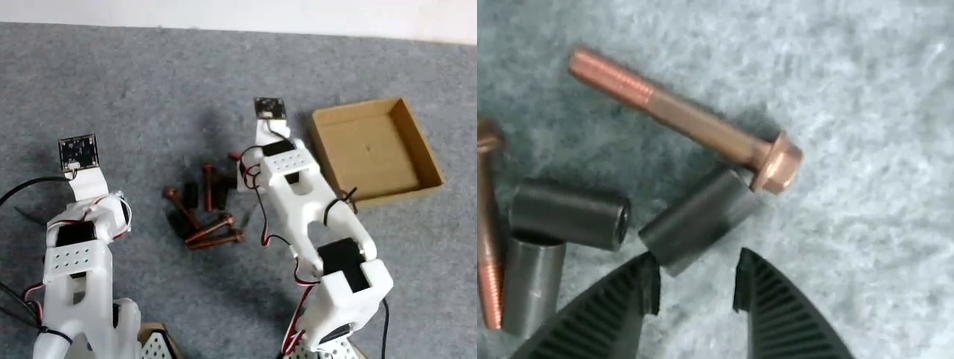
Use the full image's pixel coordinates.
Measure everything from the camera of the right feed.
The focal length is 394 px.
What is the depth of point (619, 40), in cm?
12.2
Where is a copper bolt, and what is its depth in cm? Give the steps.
Position in the image: (678, 118)
Edges: (593, 50), (793, 177)
Apparent span = sqrt((793 - 593)^2 + (177 - 50)^2) = 237 px
True span: about 7.2 cm
Distance = focal length * true span / apparent span = 394 * 7.2 / 237 = 12.0 cm
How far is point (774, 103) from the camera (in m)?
0.122
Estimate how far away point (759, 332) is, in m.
0.092
